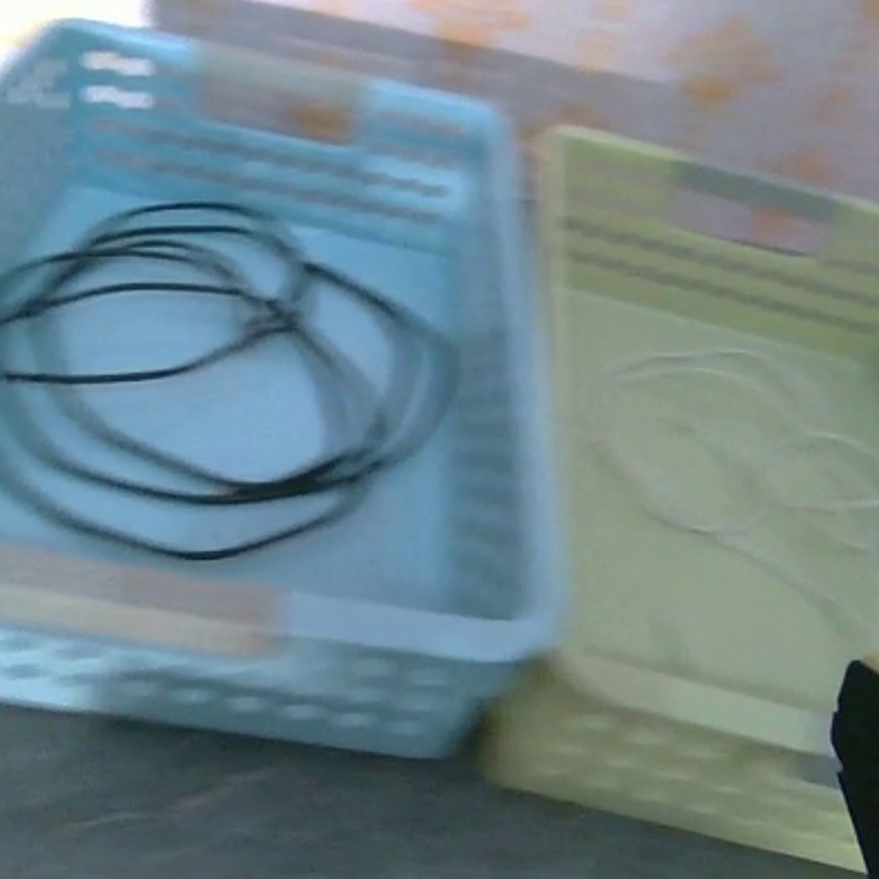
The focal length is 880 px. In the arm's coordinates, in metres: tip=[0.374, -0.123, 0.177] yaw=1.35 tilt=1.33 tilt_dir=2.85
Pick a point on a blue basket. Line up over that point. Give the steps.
Blue basket: at (371, 632)
Where the gripper would land: below the image
Error right in the image ≈ 0.012 m
Error up in the image ≈ 0.060 m
Image right, in the arm's axes = (cos(yaw), sin(yaw)) = (cos(1.35), sin(1.35)) = (0.219, 0.976)
Image up, in the arm's axes = (-sin(yaw), cos(yaw)) = (-0.976, 0.219)
Move = error right · image right + error up · image up = 0.012 · (0.219, 0.976) + 0.060 · (-0.976, 0.219) = (-0.056, 0.025) m
Goal = tip + move = (0.374, -0.123) + (-0.056, 0.025) = (0.318, -0.098) m
Length of the move = √((-0.056)² + 0.025²) = 0.061 m
Lined up already (within 0.02 m)? 0.061 ≥ 0.02, so no
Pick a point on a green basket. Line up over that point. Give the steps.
Green basket: at (868, 335)
Where the gripper would land: below the image
Error right in the image ≈ 0.277 m
Error up in the image ≈ 0.308 m
Image right, in the arm's axes = (cos(yaw), sin(yaw)) = (cos(1.35), sin(1.35)) = (0.219, 0.976)
Image up, in the arm's axes = (-sin(yaw), cos(yaw)) = (-0.976, 0.219)
Move = error right · image right + error up · image up = 0.277 · (0.219, 0.976) + 0.308 · (-0.976, 0.219) = (-0.240, 0.338) m
Goal = tip + move = (0.374, -0.123) + (-0.240, 0.338) = (0.134, 0.215) m
Length of the move = √((-0.240)² + 0.338²) = 0.415 m
Lined up already (within 0.02 m)? 0.415 ≥ 0.02, so no
